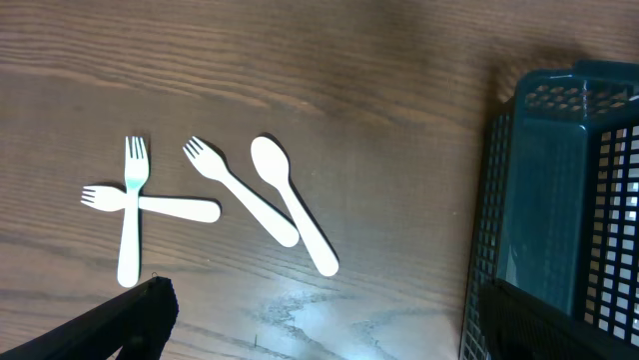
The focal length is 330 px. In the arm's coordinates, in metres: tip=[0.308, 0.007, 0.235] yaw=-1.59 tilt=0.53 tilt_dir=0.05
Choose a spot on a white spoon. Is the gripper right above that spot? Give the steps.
White spoon: at (270, 158)
Spot straight below the gripper: (330, 229)
Error right in the picture ~ -0.064 m
Error up in the picture ~ 0.074 m
Picture right, in the arm's axes = (cos(yaw), sin(yaw)) = (cos(-1.59), sin(-1.59)) = (-0.019, -1.000)
Picture up, in the arm's axes = (-sin(yaw), cos(yaw)) = (1.000, -0.019)
Move = error right * picture right + error up * picture up = -0.064 * (-0.019, -1.000) + 0.074 * (1.000, -0.019) = (0.075, 0.063) m
Goal = tip + move = (0.308, 0.007) + (0.075, 0.063) = (0.383, 0.070) m
Distance to move = sqrt(0.075**2 + 0.063**2) = 0.098 m
Lined up (within 0.02 m)? 0.098 >= 0.02, so no
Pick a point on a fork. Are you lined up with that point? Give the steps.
Fork: at (207, 160)
Spot straight below the gripper: (330, 229)
Error right in the picture ~ -0.132 m
Error up in the picture ~ 0.071 m
Picture right, in the arm's axes = (cos(yaw), sin(yaw)) = (cos(-1.59), sin(-1.59)) = (-0.019, -1.000)
Picture up, in the arm's axes = (-sin(yaw), cos(yaw)) = (1.000, -0.019)
Move = error right * picture right + error up * picture up = -0.132 * (-0.019, -1.000) + 0.071 * (1.000, -0.019) = (0.074, 0.131) m
Goal = tip + move = (0.308, 0.007) + (0.074, 0.131) = (0.382, 0.138) m
Distance to move = sqrt(0.074**2 + 0.131**2) = 0.150 m
Lined up (within 0.02 m)? 0.150 >= 0.02, so no
